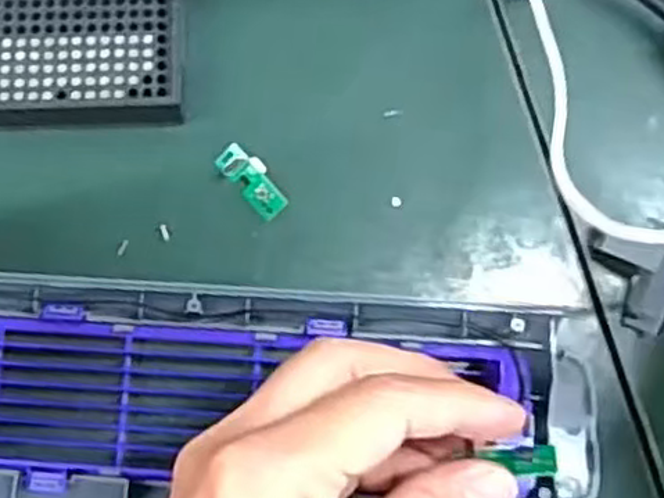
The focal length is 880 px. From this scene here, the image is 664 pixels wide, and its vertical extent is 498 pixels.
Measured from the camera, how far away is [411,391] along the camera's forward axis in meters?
0.263

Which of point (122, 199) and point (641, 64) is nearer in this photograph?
point (122, 199)

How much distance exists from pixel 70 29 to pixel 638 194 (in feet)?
0.829

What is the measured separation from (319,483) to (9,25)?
0.234m

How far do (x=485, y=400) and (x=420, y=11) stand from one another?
7.34 inches

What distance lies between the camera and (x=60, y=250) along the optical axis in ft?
1.150

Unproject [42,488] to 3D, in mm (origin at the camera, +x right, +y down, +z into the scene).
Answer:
(-105, 87, 318)

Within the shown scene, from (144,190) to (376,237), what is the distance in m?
0.096

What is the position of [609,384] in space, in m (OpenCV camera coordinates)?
(0.104, 0.051, 0.368)

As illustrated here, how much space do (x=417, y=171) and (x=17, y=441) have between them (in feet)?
0.631

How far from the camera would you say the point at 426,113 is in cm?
37.8

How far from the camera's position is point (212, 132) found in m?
0.364

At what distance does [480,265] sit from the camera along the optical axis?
0.367 metres

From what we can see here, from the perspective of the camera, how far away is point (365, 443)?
0.839 feet

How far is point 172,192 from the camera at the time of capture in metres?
0.359

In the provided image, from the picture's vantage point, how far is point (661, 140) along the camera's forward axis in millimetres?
399

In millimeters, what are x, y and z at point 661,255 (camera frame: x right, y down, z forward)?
(123, 1, 360)

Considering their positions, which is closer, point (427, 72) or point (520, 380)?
point (520, 380)

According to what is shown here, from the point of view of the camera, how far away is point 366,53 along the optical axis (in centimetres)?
38.2

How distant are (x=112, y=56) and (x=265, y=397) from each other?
165 millimetres
